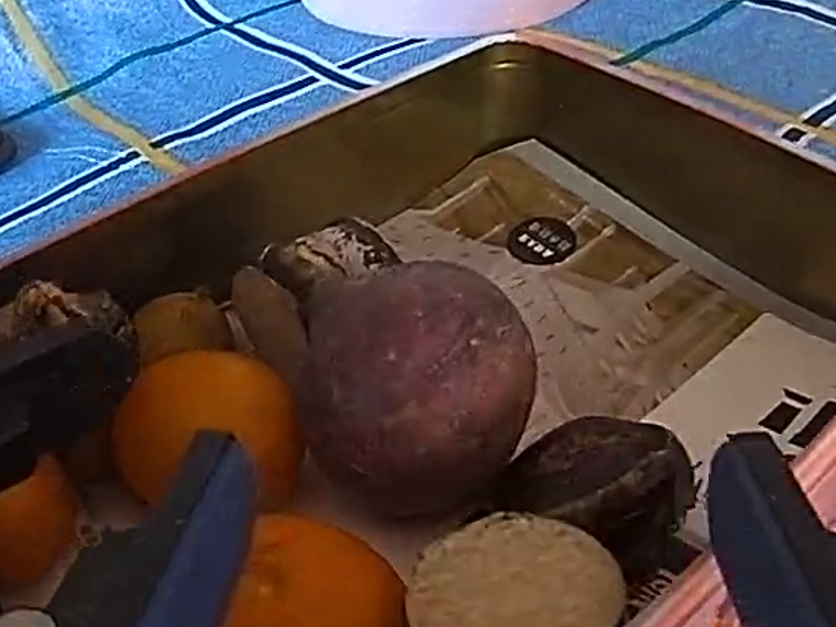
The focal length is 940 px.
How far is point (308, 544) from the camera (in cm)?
14.1
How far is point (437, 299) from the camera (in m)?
0.166
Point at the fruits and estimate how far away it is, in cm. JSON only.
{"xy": [414, 386], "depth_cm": 15.8}
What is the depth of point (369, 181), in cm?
25.5
